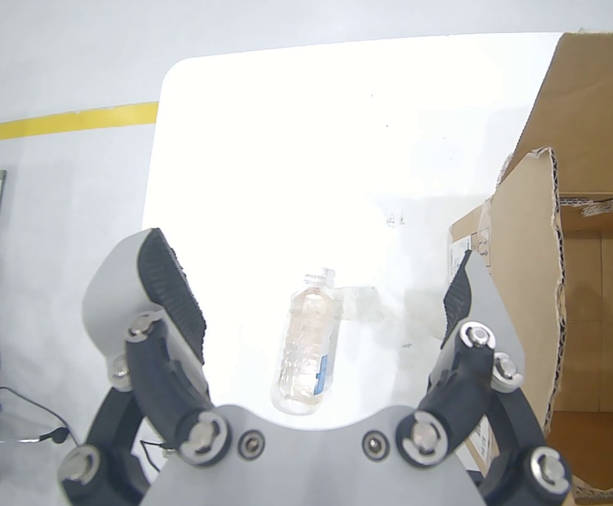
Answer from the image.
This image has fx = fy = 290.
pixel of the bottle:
(306, 351)
